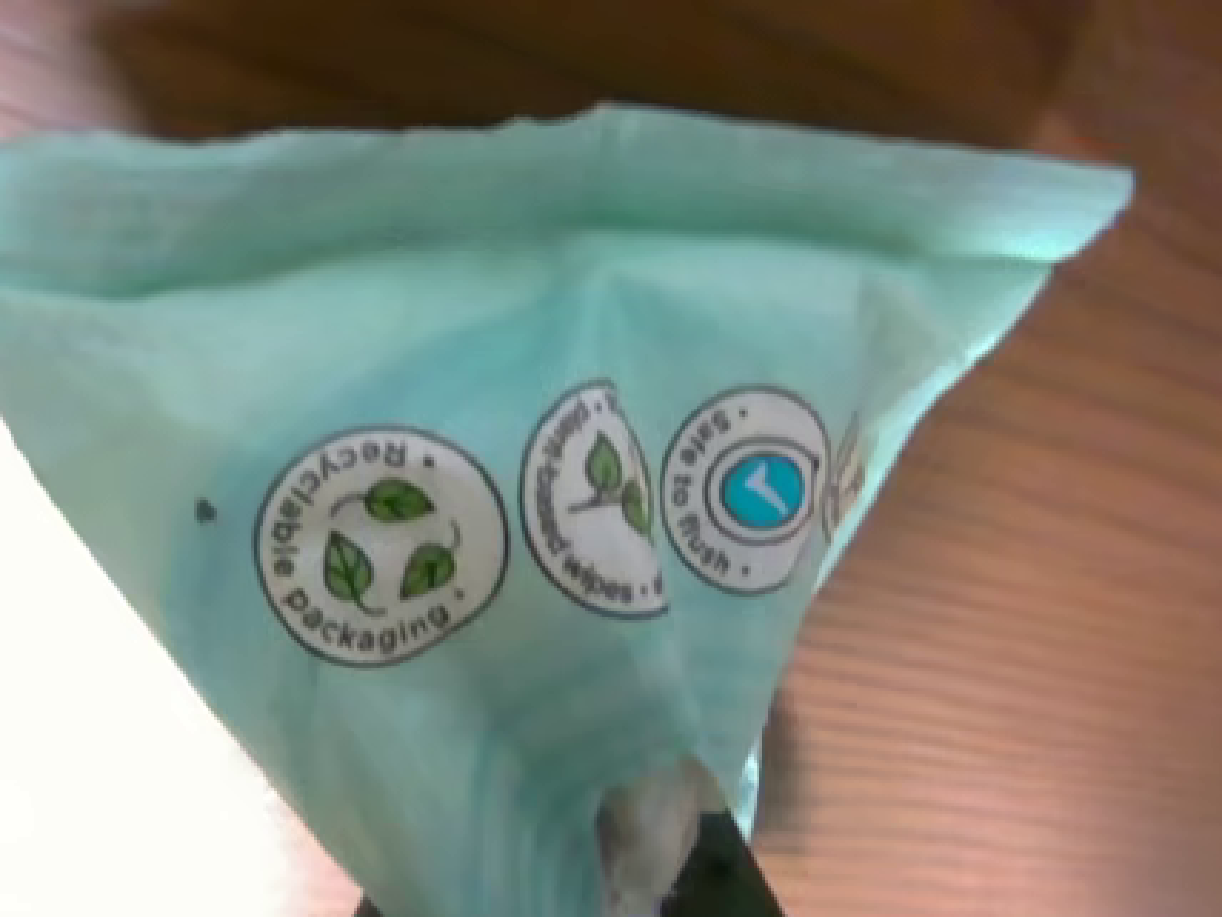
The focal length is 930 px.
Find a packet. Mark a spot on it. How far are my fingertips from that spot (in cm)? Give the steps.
Where the fingertips would meet: at (526, 851), depth ≈ 9.5 cm
Packet: at (463, 398), depth ≈ 6.8 cm
Forward = object depth - fingertip depth = 6.8 - 9.5 = -2.7 cm
Right of the fingertips ≈ -0.5 cm
Down from the fingertips ≈ -4.3 cm
Total distance = √(forward² + right² + down²) = √((-2.7)² + (-0.5)² + (-4.3)²) = 5.1 cm
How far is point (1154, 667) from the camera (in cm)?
12.6
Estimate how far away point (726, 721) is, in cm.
7.3
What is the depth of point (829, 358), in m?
0.074
